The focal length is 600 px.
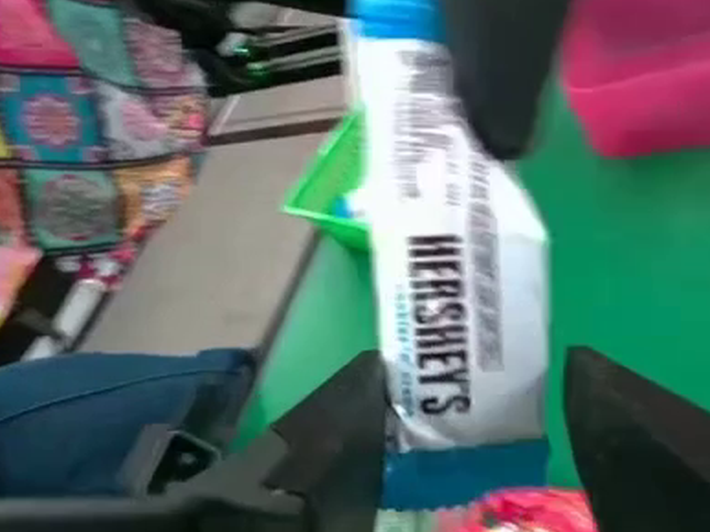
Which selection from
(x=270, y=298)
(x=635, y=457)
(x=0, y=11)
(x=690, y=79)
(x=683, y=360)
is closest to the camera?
(x=635, y=457)

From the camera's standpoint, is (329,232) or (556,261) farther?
(329,232)

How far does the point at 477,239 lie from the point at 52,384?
0.770m

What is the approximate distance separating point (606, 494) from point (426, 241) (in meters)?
0.048

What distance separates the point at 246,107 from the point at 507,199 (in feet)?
8.604

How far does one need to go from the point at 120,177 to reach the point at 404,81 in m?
2.458

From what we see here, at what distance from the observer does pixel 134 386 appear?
0.717 m

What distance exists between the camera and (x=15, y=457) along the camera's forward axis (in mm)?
690

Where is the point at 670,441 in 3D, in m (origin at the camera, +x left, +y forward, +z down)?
(-0.037, 0.066, 0.021)

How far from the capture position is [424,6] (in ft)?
0.355

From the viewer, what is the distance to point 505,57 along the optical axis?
0.329 ft

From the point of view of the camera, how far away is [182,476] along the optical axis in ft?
1.229

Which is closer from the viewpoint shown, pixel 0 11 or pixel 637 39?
pixel 637 39

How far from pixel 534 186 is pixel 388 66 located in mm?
333

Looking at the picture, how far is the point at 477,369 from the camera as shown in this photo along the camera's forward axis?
0.099 m

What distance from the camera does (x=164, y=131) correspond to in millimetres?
2535

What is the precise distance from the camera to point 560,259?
0.366 m

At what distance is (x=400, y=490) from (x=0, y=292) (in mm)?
2193

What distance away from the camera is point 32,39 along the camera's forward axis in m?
2.148

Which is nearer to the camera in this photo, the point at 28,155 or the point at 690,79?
the point at 690,79

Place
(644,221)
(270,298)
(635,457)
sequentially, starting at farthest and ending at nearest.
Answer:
(270,298), (644,221), (635,457)

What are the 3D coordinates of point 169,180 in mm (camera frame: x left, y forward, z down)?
(730, 2470, -340)

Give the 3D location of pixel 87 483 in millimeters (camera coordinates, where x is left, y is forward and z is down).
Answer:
(293, 678, 240)
